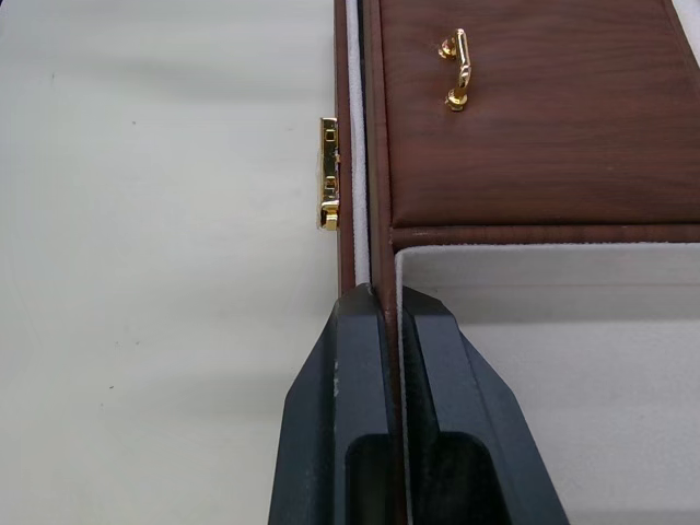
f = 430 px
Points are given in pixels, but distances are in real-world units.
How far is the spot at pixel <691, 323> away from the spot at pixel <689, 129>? About 4.9 centimetres.
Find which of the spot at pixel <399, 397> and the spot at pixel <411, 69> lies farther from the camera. The spot at pixel <411, 69>.
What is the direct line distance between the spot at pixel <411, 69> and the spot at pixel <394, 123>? About 1.7 centimetres.
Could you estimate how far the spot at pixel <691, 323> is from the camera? About 10.9 centimetres.
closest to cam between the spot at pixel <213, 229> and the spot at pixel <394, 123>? The spot at pixel <394, 123>.
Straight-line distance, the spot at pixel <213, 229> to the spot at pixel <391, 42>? About 9.9 centimetres.
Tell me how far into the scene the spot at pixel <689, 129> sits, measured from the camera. About 9.9 centimetres.
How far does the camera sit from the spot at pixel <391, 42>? About 10.5 centimetres.
